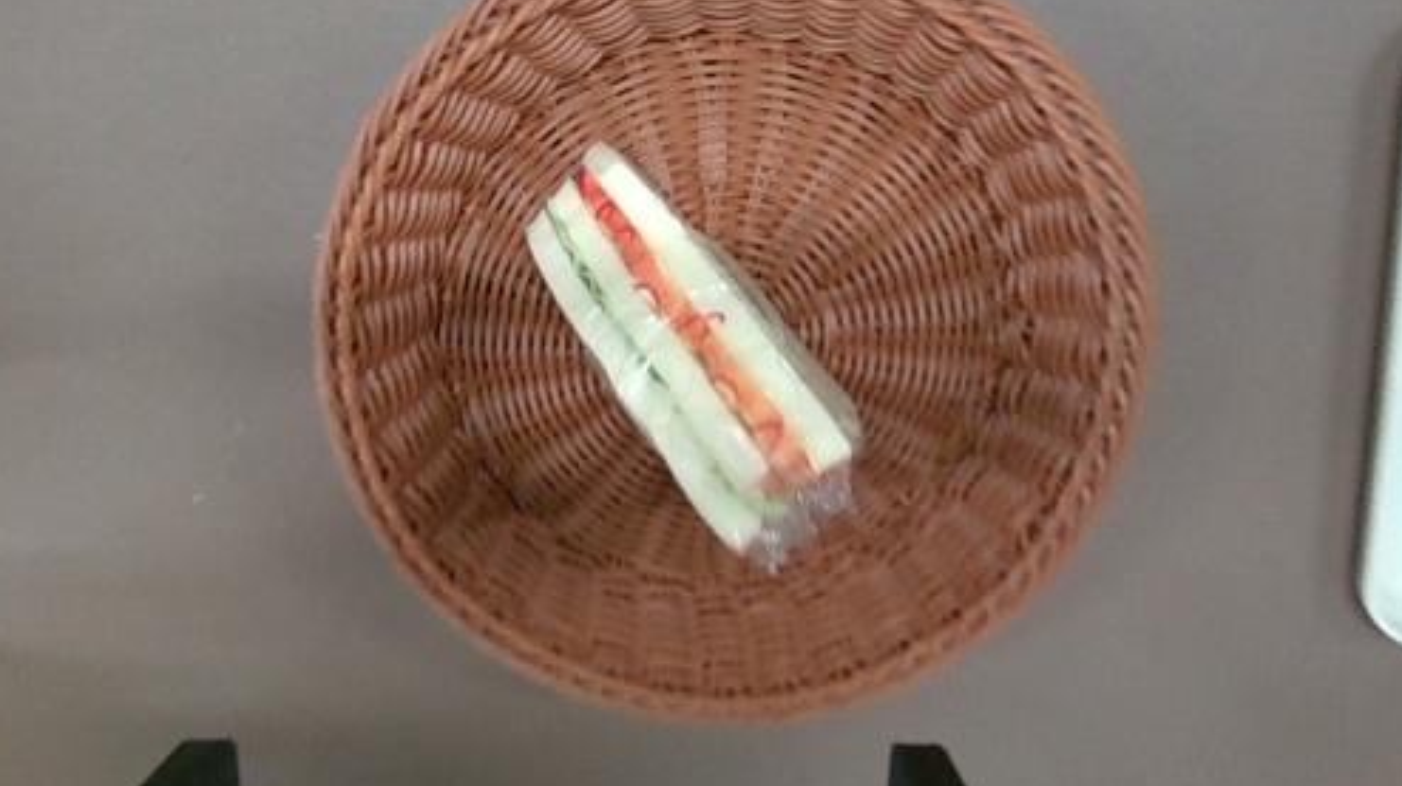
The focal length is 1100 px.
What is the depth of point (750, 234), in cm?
40.7
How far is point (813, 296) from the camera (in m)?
0.416
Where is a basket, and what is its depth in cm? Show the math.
Pixel: (421, 421)
Endpoints: (316, 314), (1150, 314)
Size in the image = 1150 - 316 = 834 px
Real size: about 28.9 cm
Distance = focal length * real size / size in the image = 1100 * 28.9 / 834 = 38.1 cm
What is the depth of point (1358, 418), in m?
0.448
